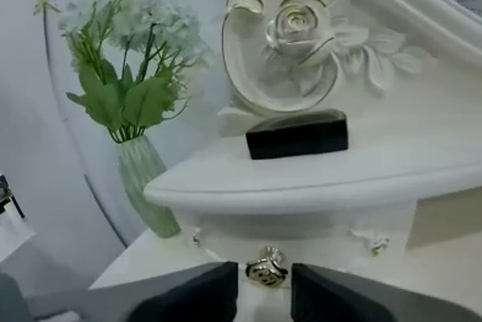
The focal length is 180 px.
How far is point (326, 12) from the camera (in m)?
0.141
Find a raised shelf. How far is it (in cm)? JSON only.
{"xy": [424, 166], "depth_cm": 7.7}
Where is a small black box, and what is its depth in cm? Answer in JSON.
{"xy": [296, 135], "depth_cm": 11.7}
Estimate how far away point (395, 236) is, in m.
0.099
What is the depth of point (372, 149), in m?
0.109
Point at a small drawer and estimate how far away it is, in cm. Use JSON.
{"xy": [325, 226], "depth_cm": 9.9}
